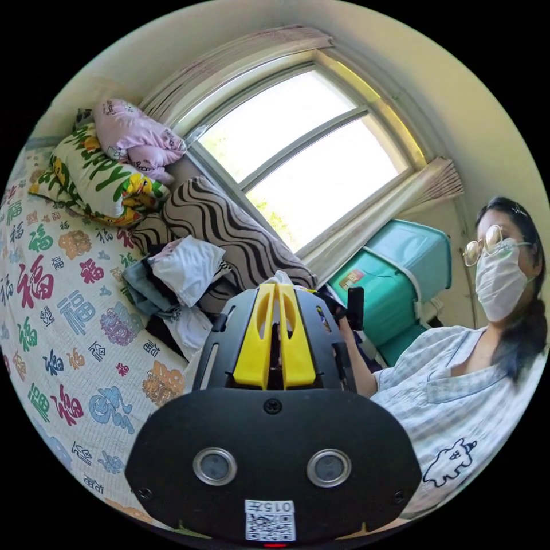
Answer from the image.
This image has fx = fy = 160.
less depth (the point at x=301, y=162 vs the point at x=411, y=339): The point at x=411, y=339.
camera range to the point at x=290, y=271: 774 millimeters.
extra depth of the point at x=317, y=172 over the point at x=164, y=303: 475 millimeters.
foreground pick, the point at x=319, y=207 vs the point at x=387, y=224: The point at x=387, y=224.
straight-line distance the point at x=387, y=224 to the point at x=301, y=162: 732 millimeters.
Euclidean the point at x=290, y=271–the point at x=164, y=303: 575 millimeters.
